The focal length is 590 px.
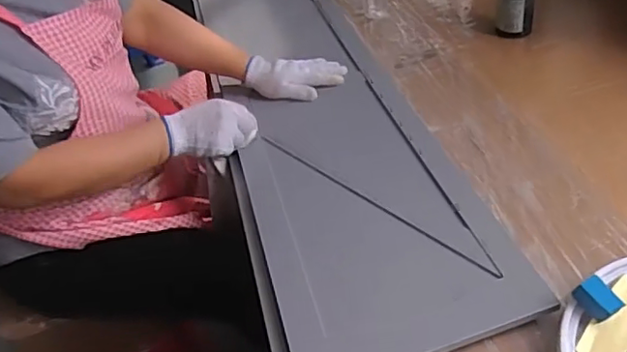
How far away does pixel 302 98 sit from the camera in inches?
42.79

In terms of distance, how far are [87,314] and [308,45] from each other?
0.696 metres

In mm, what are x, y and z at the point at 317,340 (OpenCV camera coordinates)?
(7, 182, 671)

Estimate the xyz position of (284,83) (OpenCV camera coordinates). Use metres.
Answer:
(-0.049, -0.168, 1.079)

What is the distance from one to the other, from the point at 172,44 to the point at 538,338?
2.606 feet

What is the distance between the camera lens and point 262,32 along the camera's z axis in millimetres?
1312

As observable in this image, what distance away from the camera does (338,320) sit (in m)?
0.692

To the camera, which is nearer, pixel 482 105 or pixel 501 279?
pixel 501 279

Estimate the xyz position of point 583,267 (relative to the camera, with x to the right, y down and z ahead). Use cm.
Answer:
(34.2, 11.6, 71.9)

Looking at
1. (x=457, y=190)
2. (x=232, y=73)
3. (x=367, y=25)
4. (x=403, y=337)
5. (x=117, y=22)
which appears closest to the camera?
(x=403, y=337)

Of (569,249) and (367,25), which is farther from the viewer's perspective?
(367,25)

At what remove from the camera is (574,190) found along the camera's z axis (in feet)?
2.701

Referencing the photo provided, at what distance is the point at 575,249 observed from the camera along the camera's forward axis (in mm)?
743

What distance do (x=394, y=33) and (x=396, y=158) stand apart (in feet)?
1.777

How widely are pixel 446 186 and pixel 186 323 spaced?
0.750m

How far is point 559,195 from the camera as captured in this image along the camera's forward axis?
0.820 m

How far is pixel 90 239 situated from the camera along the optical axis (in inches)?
36.90

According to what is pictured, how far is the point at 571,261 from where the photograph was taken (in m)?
0.730

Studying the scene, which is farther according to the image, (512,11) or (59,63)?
(512,11)

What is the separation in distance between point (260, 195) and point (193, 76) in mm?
525

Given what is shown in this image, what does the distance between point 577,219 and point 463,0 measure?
1.021m

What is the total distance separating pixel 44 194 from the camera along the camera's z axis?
0.836 m

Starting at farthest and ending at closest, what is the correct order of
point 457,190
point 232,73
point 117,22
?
point 232,73 > point 117,22 > point 457,190
